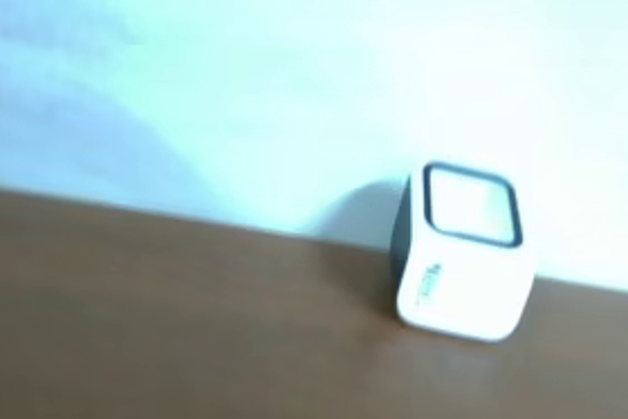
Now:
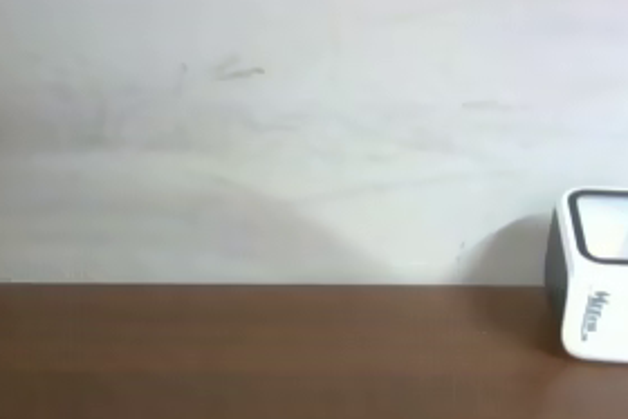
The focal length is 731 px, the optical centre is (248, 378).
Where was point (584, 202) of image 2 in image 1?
[436, 174]
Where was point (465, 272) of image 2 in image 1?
[317, 225]
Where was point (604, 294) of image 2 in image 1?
[440, 266]
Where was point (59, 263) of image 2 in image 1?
out of view
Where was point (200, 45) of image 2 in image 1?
out of view
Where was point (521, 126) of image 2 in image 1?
[390, 88]
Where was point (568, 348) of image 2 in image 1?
[402, 313]
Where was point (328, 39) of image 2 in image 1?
out of view
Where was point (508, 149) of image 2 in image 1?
[374, 108]
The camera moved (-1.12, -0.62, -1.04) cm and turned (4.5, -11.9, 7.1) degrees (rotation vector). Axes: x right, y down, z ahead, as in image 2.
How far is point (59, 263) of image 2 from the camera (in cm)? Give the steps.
Match in image 1: out of view, so can't triangulate
Depth ≈ 64.5 cm
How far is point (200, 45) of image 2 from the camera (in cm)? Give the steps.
Match in image 1: out of view, so can't triangulate
Depth ≈ 55.0 cm
